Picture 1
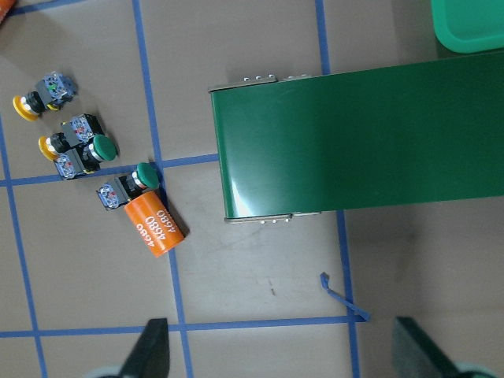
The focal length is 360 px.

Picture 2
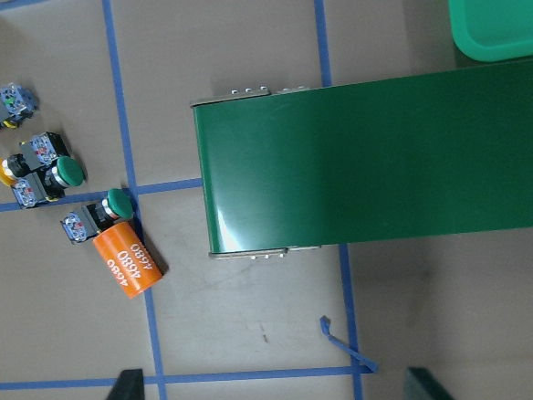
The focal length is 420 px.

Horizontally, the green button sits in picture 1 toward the left.
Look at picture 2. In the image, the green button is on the left.
